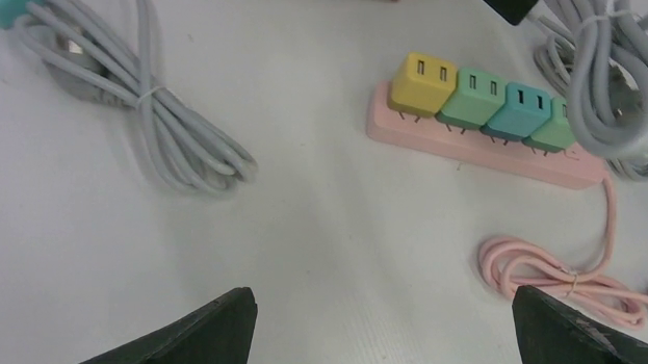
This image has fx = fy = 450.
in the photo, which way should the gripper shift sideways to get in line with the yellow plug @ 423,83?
right
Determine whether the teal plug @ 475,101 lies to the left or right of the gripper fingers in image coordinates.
right
